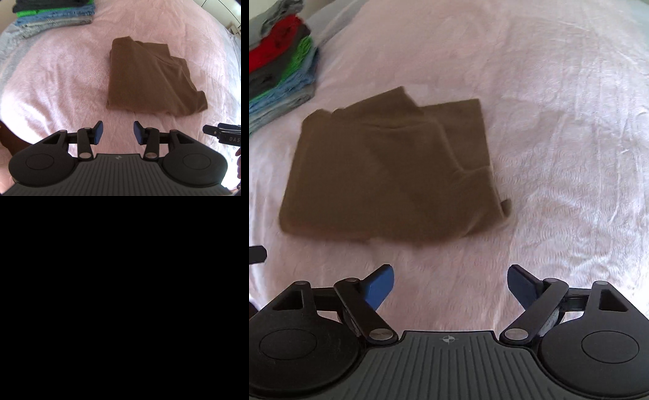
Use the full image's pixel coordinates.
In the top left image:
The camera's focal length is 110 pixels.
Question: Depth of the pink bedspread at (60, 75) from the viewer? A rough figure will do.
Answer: Estimated at 254 millimeters.

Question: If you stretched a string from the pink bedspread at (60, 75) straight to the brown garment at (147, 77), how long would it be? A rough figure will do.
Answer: The distance is about 214 millimeters.

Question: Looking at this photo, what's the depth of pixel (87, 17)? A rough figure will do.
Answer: Its depth is about 322 millimeters.

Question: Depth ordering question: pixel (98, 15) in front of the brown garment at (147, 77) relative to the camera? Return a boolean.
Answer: False

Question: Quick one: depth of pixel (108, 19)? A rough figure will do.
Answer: The depth is 349 millimeters.

